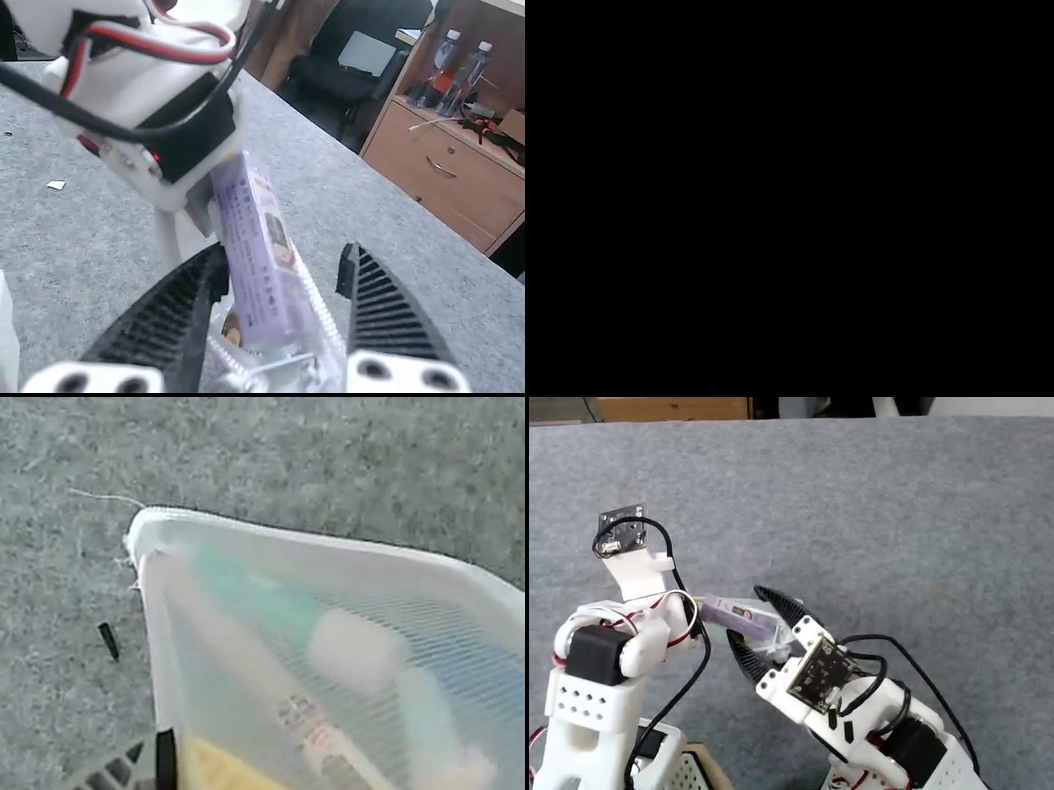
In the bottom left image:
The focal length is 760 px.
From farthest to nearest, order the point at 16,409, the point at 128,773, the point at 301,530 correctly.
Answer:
the point at 301,530, the point at 16,409, the point at 128,773

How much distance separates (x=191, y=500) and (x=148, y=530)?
0.056 ft

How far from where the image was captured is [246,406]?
0.250 m

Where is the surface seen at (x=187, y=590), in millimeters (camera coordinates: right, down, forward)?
(-22, -1, 229)

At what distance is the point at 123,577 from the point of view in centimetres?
24.1

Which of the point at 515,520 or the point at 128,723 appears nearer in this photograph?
the point at 128,723

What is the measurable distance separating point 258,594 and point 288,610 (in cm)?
1.1

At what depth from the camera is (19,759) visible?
0.233 m

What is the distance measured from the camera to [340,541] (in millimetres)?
256

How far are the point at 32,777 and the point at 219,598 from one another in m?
0.082

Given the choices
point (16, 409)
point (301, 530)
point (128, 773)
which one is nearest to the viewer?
point (128, 773)

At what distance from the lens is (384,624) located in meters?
0.245

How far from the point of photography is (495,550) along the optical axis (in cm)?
27.3

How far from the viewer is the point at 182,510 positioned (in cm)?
24.4

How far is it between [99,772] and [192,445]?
0.151 m

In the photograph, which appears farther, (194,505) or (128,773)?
(194,505)

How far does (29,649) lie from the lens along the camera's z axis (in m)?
0.233

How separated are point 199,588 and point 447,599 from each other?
0.288ft

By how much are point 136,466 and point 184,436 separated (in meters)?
0.018

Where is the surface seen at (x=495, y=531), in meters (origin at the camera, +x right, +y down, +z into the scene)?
(0.080, -0.021, 0.273)

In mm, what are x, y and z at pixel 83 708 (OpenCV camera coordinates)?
(-57, 37, 240)

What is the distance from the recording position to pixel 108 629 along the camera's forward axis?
0.786 ft

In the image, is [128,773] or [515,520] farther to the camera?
[515,520]
